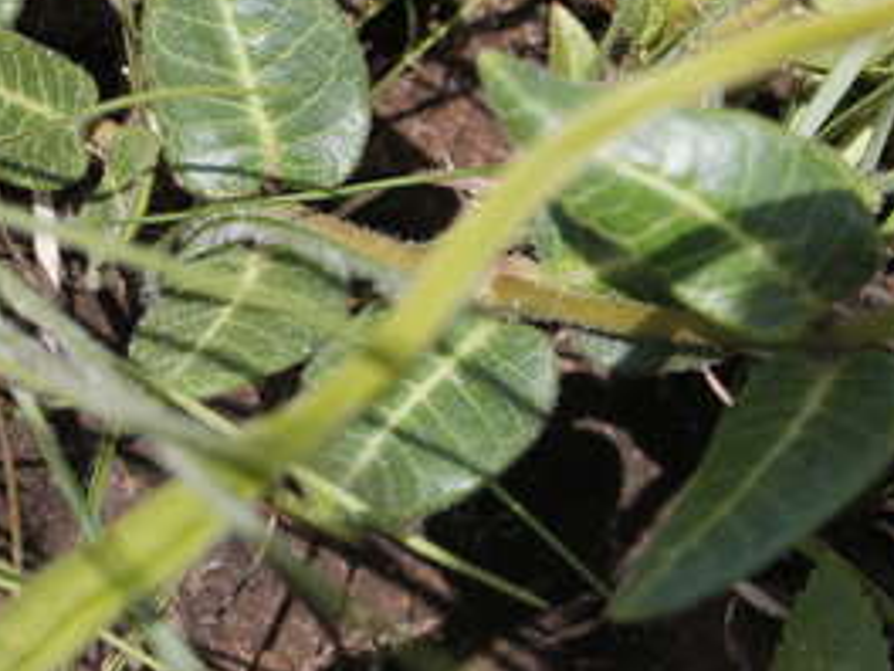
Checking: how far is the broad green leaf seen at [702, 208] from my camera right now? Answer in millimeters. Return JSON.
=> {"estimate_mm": 368}
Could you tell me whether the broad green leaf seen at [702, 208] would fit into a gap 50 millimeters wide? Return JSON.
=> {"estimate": true}
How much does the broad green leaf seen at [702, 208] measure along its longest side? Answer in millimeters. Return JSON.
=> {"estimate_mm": 59}
